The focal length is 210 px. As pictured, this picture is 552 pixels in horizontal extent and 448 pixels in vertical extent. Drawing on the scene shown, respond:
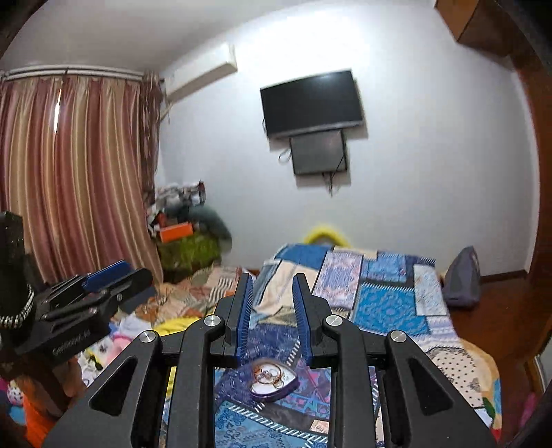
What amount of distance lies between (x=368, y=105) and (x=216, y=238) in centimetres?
174.9

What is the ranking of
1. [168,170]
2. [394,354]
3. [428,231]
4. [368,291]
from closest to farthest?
1. [394,354]
2. [368,291]
3. [428,231]
4. [168,170]

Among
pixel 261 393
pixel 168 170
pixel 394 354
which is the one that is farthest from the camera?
pixel 168 170

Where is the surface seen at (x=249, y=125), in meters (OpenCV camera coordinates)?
(-0.167, -0.862, 1.637)

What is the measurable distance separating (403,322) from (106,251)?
2.09 meters

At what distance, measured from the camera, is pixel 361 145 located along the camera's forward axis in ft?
4.36

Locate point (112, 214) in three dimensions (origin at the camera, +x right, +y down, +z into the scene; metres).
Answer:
(-1.420, -0.122, 1.551)

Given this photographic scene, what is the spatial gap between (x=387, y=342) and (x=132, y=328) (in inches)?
40.64

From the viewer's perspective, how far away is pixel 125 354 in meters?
0.05

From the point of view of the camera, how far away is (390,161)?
1.27 meters

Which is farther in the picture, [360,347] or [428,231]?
[428,231]

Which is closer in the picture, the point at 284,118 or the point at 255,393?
the point at 255,393

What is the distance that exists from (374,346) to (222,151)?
1942mm

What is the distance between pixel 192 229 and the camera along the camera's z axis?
1.68 meters

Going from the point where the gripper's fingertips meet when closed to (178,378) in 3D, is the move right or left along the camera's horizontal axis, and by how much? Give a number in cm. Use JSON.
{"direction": "left", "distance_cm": 2.8}

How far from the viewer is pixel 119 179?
63.02 inches

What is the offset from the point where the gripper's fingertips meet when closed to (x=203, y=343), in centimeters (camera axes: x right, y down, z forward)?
(-2.4, 0.3, -6.6)

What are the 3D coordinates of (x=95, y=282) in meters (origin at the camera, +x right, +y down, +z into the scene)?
(-0.166, 0.052, 0.149)

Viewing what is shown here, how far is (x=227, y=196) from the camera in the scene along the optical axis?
74.76 inches

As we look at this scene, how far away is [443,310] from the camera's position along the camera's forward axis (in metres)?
0.50

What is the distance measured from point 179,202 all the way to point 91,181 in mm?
883

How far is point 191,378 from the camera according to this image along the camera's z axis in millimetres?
48

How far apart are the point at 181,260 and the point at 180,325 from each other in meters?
1.17

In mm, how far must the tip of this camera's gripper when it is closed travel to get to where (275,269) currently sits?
750

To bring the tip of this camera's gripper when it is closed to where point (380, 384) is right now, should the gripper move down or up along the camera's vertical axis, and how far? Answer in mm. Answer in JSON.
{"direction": "down", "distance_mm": 21}

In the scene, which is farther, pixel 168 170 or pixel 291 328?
pixel 168 170

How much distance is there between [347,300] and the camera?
0.69 m
